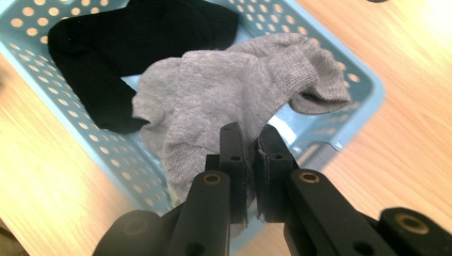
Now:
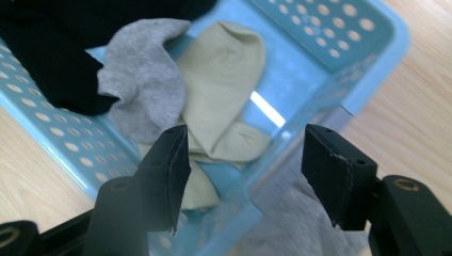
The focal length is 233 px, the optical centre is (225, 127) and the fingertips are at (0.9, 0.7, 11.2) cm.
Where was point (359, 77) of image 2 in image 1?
[346, 120]
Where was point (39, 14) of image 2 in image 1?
[87, 48]
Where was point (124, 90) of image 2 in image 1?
[153, 115]
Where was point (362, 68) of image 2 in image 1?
[349, 112]
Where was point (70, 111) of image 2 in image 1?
[109, 131]
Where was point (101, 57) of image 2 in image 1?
[135, 85]
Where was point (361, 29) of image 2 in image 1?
[350, 80]
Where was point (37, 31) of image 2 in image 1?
[84, 62]
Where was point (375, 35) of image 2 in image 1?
[360, 87]
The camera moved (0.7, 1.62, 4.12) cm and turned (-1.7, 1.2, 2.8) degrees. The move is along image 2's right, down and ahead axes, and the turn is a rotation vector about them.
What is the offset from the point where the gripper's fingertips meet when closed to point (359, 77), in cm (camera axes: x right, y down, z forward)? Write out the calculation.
Same point in image 1: (346, 120)
Lens distortion: small
With the camera's turn undone = (346, 120) rotated by (1.7, -1.2, -2.8) degrees = (339, 107)
Disparity in y = 107 - 77 = 30 px
Pixels from centre = 107 - 127 = -20 px
Depth = (focal length · move down - pixels from centre · move ahead) / disparity = (233 · 1.62 - (-20) · 4.12) / 30 = (377.46 - (-82.4)) / 30 = 459.86 / 30 = 15.3 cm
Right of the camera = (x - centre x) · depth / focal length = (359 - 225) · 15.3 / 233 = 8.8 cm
Down from the camera = (y - centre y) · depth / focal length = (77 - 127) · 15.3 / 233 = -3.3 cm
From the fingertips = (right, down, depth) - fingertips = (8.8, -3.3, 15.3) - (0.9, 0.7, 11.2) = (7.9, -4.0, 4.1) cm
Between the fingers? no
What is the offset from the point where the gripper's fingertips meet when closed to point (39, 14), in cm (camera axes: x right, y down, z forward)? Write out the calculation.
Same point in image 1: (87, 48)
Lens distortion: small
With the camera's turn undone = (87, 48) rotated by (1.7, -1.2, -2.8) degrees = (75, 46)
Disparity in x = 75 - 39 = 36 px
Pixels from centre = 75 - 225 = -150 px
Depth = (focal length · move right - pixels from centre · move ahead) / disparity = (233 · 0.7 - (-150) · 4.12) / 36 = (163.1 - (-618)) / 36 = 781.1 / 36 = 21.7 cm
Right of the camera ≈ -17.5 cm
Down from the camera ≈ -10.7 cm
From the fingertips = (right, down, depth) - fingertips = (-17.5, -10.7, 21.7) - (0.9, 0.7, 11.2) = (-18.4, -11.4, 10.5) cm
Between the fingers? no
